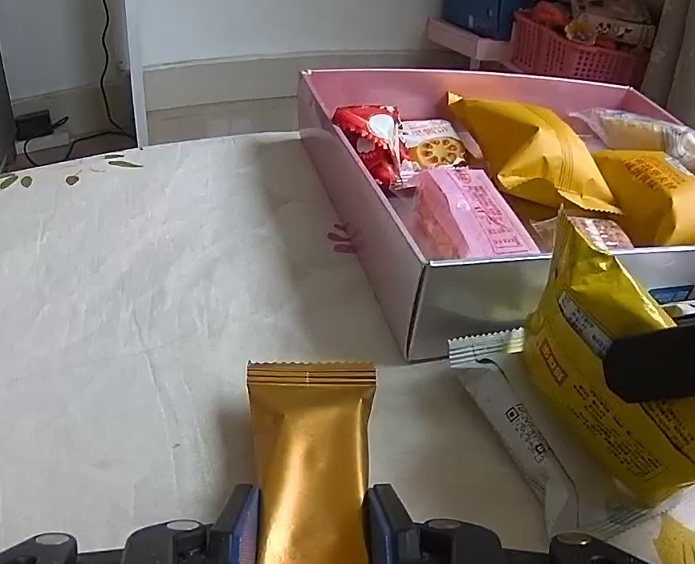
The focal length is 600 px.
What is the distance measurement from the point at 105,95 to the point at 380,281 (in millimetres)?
982

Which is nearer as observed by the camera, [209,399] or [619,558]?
[619,558]

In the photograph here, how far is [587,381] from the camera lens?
169 mm

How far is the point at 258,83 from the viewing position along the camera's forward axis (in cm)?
120.3

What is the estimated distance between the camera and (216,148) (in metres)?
0.348

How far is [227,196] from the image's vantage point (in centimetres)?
30.8

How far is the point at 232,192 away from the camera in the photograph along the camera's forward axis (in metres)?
0.312

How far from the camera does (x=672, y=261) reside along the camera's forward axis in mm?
230

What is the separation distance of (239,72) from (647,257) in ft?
3.591

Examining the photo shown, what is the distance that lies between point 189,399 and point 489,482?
0.355 feet

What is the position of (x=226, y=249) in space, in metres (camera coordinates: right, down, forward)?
(-0.055, -0.016, 0.272)

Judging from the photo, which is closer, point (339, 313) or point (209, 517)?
point (209, 517)

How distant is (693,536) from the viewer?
0.174 meters

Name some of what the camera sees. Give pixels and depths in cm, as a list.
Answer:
- floral cloth (60,298): 23.7 cm
- gold wrapper bar (308,507): 14.1 cm

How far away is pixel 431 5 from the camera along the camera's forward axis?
3.973 ft

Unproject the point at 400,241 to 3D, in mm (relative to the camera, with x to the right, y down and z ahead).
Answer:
(19, -15, 216)

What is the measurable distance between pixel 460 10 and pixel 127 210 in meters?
1.069

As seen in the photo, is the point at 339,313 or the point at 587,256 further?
the point at 339,313
